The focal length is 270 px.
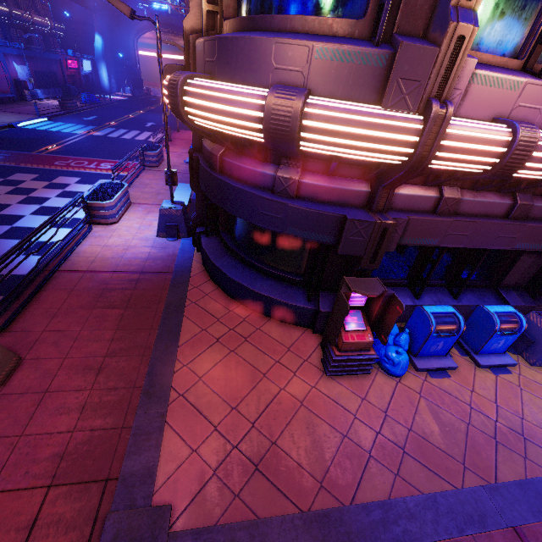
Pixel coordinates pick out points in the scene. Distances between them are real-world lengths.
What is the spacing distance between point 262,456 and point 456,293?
6481mm

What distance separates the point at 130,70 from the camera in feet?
170

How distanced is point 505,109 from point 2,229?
44.2ft

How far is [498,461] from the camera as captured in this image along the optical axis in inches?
182

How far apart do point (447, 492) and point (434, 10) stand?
6.96 m

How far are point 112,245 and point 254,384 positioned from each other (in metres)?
6.53

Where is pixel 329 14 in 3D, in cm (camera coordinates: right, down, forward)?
(89, -393, 416)

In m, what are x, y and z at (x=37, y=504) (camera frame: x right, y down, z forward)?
(-3.00, 3.00, 3.48)

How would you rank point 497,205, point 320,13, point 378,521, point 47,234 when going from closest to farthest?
point 378,521 < point 320,13 < point 497,205 < point 47,234

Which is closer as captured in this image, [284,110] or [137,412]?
[284,110]

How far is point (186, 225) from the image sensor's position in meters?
9.54

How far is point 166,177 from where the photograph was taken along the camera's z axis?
8.88 m

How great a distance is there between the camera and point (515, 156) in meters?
4.25

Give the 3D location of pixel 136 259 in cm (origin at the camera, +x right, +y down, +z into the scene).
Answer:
(-403, -34, 814)

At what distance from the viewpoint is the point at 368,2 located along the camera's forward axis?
389 centimetres

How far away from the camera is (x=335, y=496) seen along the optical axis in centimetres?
394

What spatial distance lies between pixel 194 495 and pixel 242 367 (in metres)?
2.17

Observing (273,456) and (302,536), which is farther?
(273,456)

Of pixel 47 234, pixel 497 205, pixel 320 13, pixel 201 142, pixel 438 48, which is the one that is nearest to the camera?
pixel 438 48

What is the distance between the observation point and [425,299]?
23.2 ft

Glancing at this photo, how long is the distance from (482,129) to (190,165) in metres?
6.58

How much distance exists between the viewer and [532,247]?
20.8 ft

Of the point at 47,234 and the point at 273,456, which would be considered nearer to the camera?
the point at 273,456
